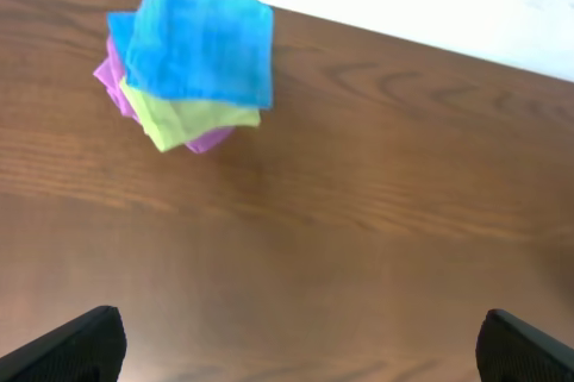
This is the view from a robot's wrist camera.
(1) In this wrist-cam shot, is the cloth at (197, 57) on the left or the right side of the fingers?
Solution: left
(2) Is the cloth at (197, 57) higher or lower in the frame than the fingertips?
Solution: higher
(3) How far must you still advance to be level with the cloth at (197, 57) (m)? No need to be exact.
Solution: about 0.37m
